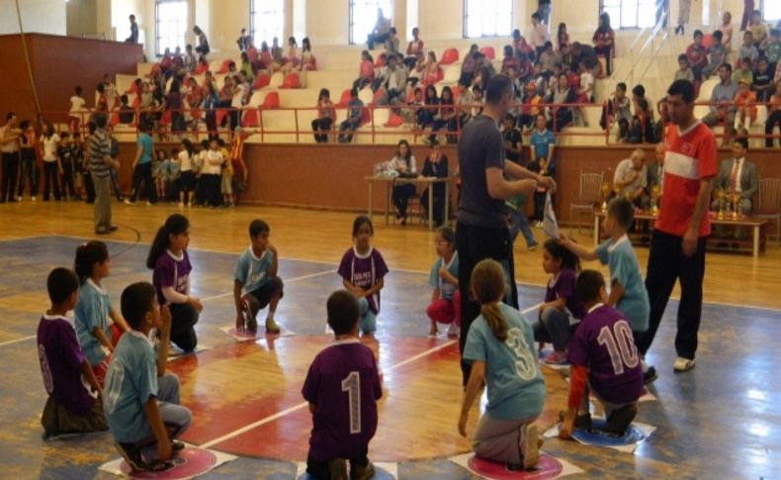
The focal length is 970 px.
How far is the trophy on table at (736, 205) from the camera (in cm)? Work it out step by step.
Endpoints: (733, 192), (737, 218)
True span ≈ 36.6 cm
Span in the image = √((737 - 733)² + (218 - 192)²) = 26 px
Depth = focal length × true span / span in the image = 970 × 36.6 / 26 = 1365.5 cm
